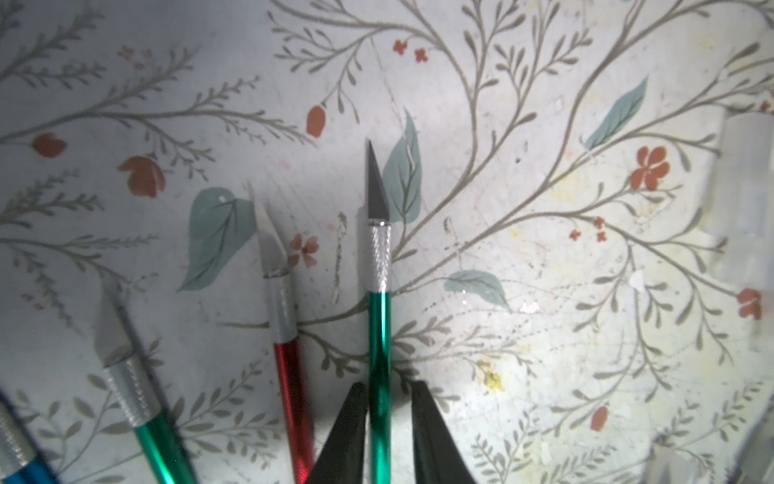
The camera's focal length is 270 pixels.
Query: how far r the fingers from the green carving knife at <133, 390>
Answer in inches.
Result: Approx. 3.1 inches
